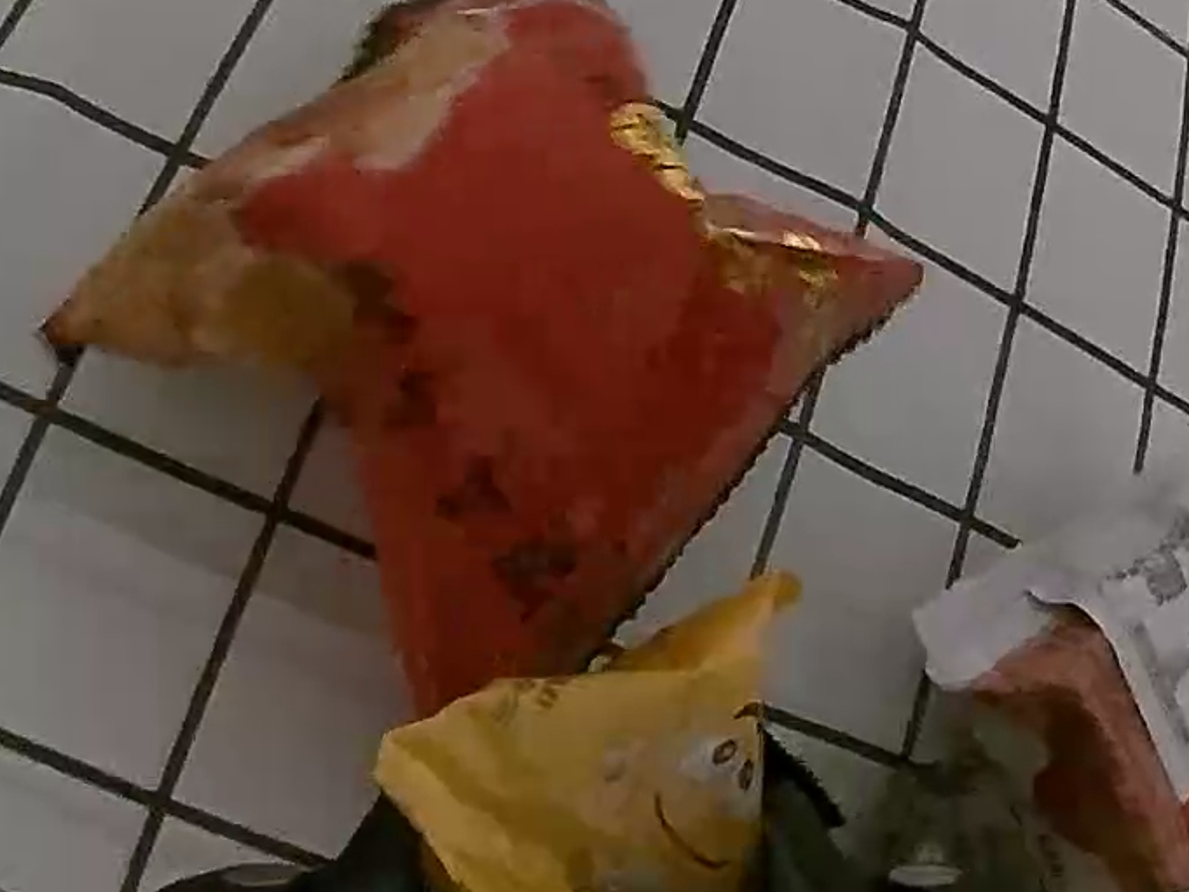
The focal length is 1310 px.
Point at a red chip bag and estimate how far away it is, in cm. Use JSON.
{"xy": [561, 343], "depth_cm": 14.6}
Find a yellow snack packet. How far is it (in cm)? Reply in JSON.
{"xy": [589, 807], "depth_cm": 13.3}
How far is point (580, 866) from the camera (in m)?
0.13
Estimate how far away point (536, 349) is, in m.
0.14
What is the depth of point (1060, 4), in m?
0.27
